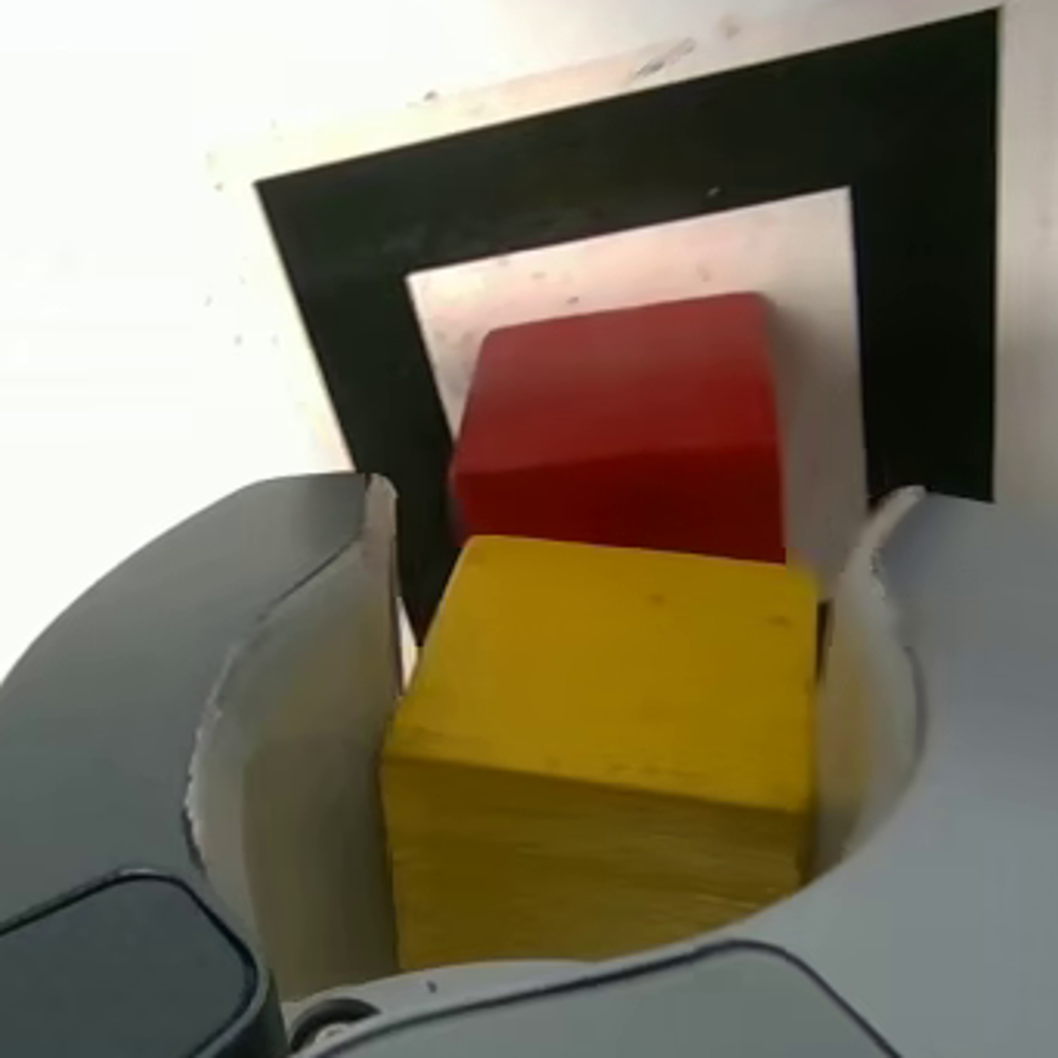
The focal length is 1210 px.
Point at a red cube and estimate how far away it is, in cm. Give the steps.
Position in the image: (620, 428)
Opposite edges: (460, 442), (778, 427)
Apparent size = sqrt((778 - 460)^2 + (442 - 427)^2) = 318 px
Physical size: about 3.9 cm
Depth = focal length * physical size / apparent size = 1210 * 3.9 / 318 = 14.8 cm
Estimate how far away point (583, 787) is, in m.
0.109
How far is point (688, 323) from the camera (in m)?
0.167
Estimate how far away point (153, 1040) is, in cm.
6.4
